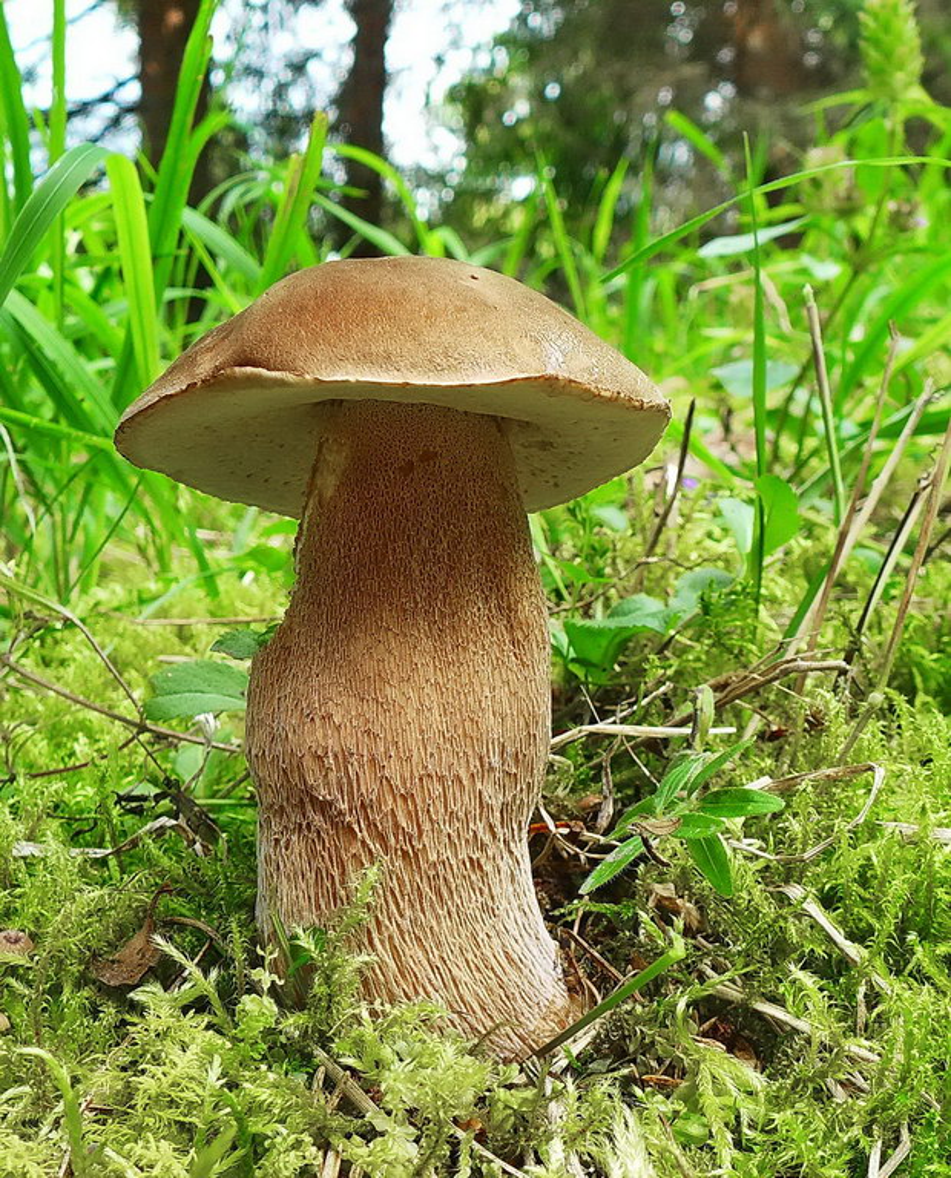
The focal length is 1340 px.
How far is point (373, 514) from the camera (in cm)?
25.5
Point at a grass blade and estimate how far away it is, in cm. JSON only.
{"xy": [756, 388], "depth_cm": 32.2}
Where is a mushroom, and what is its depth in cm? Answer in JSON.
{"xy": [405, 602], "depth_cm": 25.0}
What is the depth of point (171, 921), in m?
0.26
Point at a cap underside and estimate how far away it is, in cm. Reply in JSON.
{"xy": [287, 428], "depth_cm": 26.6}
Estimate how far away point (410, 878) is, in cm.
24.7
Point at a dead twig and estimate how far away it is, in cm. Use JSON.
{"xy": [114, 850], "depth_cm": 28.0}
